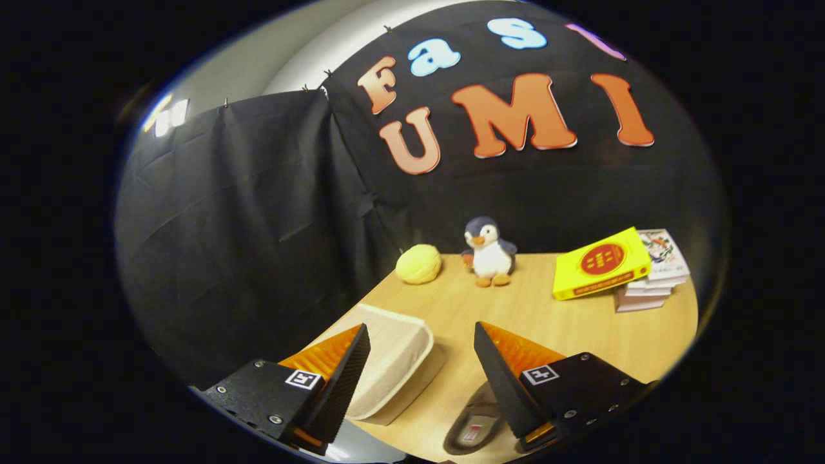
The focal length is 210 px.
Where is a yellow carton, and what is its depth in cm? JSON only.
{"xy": [594, 272], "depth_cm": 39.1}
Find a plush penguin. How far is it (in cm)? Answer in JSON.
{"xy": [488, 256], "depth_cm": 63.0}
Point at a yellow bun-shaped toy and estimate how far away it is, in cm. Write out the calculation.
Location: (416, 266)
Opposite edges: (396, 264), (441, 264)
Size in the image = 441 - 396 = 45 px
Real size ≈ 16.1 cm
Distance from the camera = focal length * real size / size in the image = 210 * 16.1 / 45 = 75.1 cm
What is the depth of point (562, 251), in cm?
67.7
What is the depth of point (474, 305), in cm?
58.1
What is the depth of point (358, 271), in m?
1.181
